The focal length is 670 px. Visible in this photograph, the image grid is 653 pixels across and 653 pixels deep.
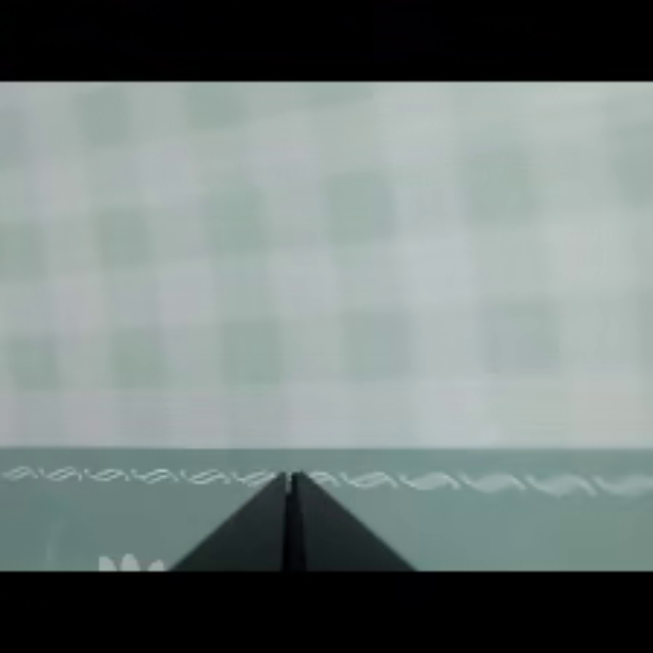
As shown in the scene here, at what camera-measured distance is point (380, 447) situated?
40.0 centimetres

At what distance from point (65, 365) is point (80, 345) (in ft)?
0.060

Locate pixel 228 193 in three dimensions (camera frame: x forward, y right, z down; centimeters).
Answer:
(41.7, -3.4, -10.5)

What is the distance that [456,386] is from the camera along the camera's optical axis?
386 millimetres

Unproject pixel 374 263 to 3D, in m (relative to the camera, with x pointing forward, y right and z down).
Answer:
(0.395, 0.054, -0.059)

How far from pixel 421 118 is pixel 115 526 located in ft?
1.061

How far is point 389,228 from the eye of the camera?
0.391m

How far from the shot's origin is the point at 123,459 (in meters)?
0.448

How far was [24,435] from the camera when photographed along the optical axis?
0.469 m

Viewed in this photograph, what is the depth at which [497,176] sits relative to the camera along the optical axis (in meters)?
0.373

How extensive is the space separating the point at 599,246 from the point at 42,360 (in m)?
0.356

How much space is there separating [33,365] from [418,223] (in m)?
0.276

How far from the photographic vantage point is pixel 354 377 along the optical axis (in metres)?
0.402

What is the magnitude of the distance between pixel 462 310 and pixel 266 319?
0.385 ft

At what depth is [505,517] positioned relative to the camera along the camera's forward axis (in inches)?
15.06

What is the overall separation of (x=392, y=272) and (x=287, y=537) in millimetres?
252

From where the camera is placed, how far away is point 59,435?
1.512 feet

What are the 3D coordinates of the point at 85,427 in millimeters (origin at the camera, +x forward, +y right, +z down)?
(455, -134, 44)
